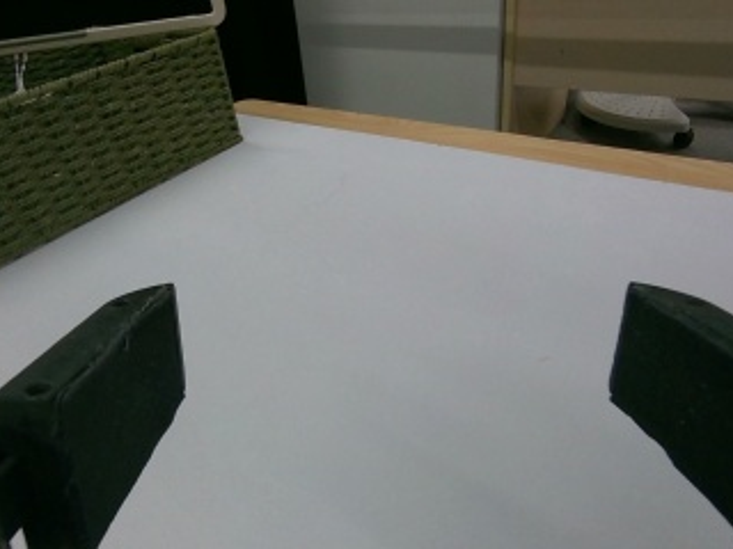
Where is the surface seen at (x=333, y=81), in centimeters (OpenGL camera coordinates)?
(-11.7, 67.3, -172.5)

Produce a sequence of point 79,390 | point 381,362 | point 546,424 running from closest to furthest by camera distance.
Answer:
point 79,390
point 546,424
point 381,362

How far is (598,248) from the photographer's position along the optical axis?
335 mm

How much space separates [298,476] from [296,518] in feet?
0.06

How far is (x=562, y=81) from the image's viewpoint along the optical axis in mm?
1397

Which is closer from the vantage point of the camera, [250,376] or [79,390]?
[79,390]

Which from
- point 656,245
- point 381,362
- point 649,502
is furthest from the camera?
point 656,245

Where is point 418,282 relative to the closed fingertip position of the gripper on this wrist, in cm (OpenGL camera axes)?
(2.8, 0.1, -21.7)

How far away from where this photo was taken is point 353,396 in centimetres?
26.0

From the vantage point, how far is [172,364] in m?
0.09

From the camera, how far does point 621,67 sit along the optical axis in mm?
1293

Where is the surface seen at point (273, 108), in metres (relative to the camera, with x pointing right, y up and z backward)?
(-0.126, 0.225, -0.670)

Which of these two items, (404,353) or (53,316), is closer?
(404,353)

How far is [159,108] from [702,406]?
1.668ft

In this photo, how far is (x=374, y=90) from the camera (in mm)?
1668

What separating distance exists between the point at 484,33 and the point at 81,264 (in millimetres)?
1329

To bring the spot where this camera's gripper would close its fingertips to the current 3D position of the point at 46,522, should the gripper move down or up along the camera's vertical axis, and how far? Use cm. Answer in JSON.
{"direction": "down", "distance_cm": 2.6}

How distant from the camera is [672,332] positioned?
0.08m

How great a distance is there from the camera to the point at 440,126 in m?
0.56

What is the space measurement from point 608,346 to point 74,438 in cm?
26.5

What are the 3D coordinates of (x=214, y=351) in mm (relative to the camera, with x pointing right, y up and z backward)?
(-92, -47, -299)

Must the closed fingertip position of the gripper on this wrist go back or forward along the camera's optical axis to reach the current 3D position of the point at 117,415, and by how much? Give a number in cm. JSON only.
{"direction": "back", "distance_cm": 4.0}

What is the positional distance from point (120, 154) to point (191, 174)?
0.07m

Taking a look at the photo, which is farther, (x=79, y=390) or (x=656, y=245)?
(x=656, y=245)

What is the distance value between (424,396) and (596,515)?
0.295 feet

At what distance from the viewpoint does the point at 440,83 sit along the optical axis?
1543mm

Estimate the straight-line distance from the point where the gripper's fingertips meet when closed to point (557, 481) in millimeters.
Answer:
149
